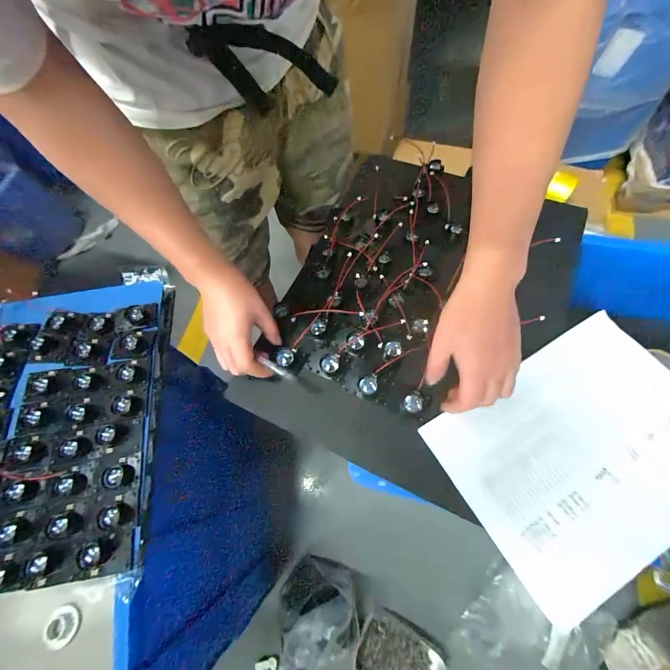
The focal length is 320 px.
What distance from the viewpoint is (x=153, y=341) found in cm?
43.0

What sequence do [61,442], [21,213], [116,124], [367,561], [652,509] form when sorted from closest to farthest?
[116,124] → [652,509] → [61,442] → [367,561] → [21,213]

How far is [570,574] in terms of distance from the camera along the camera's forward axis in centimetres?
30.1

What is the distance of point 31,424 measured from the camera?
1.226 ft

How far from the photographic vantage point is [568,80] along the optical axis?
22.3 centimetres

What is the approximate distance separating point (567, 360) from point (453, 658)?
730mm

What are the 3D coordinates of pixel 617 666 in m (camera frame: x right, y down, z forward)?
(0.615, 0.721, 0.688)

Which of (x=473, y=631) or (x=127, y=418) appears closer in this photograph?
(x=127, y=418)

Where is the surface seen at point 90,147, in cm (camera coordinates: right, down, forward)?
(-21.8, -16.8, 28.2)

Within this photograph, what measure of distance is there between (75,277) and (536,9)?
152.1 centimetres

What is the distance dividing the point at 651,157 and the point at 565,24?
137.8cm

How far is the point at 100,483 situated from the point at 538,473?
1.582ft

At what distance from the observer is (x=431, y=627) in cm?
72.0

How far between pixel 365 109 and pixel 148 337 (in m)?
0.658

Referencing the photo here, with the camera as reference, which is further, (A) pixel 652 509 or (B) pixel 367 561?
(B) pixel 367 561

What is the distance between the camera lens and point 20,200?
3.935 feet

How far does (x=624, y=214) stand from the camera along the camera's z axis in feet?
3.909

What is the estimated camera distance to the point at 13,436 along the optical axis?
37.9 centimetres

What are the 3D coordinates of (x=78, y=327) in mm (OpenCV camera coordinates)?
(-353, -10, 435)

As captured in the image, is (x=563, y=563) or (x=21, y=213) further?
(x=21, y=213)

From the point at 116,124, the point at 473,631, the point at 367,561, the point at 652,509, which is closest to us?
the point at 116,124

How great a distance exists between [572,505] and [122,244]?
1731 millimetres

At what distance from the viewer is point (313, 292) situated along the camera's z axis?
0.456 m
